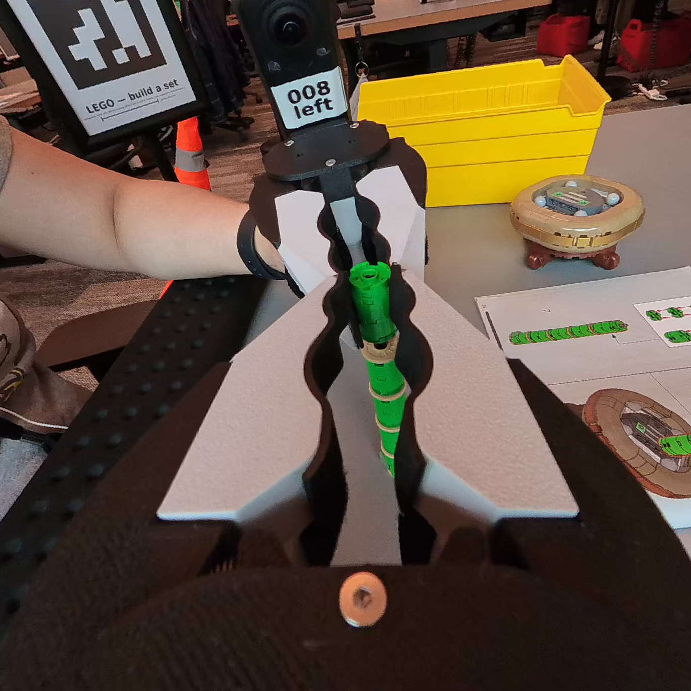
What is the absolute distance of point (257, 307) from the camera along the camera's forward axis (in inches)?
15.27

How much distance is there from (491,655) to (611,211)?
0.345 meters

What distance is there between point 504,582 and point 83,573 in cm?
5.7

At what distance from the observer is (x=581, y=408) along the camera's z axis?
240 millimetres

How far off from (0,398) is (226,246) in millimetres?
197

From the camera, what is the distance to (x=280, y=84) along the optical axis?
0.208m

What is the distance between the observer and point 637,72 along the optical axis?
111.36 inches

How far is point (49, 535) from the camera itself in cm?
23.9

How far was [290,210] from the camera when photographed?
19.6 cm

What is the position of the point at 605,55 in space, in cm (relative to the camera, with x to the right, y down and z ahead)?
(167.6, -187.5, 236.4)

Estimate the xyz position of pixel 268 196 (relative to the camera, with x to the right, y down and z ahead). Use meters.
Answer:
(-0.039, -0.079, 0.210)

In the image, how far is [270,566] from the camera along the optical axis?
0.196ft

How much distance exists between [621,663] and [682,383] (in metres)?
0.263

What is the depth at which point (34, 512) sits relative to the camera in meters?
0.252

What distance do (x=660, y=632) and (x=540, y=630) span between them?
0.017 m

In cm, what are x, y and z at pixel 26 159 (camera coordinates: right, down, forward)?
(-26.1, -15.7, 34.2)

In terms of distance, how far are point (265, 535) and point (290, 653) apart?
0.017m

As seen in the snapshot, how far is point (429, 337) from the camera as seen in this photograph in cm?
10.1
